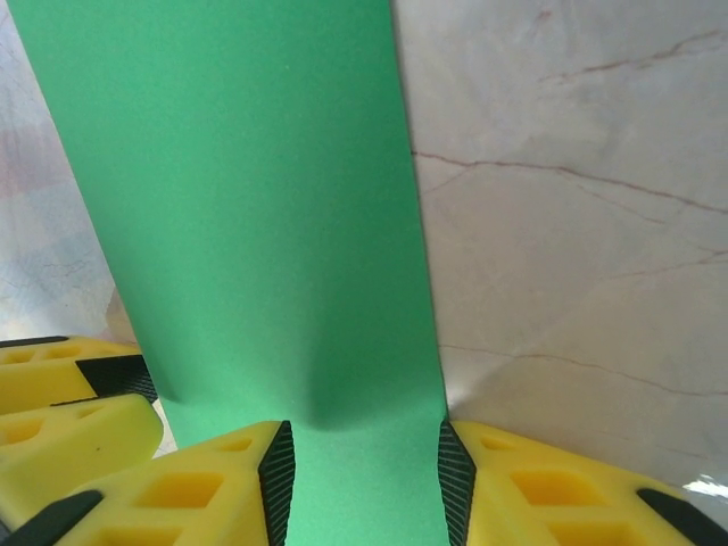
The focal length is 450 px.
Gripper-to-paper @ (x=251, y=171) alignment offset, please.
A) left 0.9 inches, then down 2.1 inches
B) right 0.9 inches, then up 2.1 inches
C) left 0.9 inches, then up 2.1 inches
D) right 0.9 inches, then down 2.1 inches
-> C) left 0.9 inches, then up 2.1 inches
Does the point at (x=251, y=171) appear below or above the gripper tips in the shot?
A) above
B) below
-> A) above
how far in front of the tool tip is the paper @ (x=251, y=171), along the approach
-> 0.7 inches.
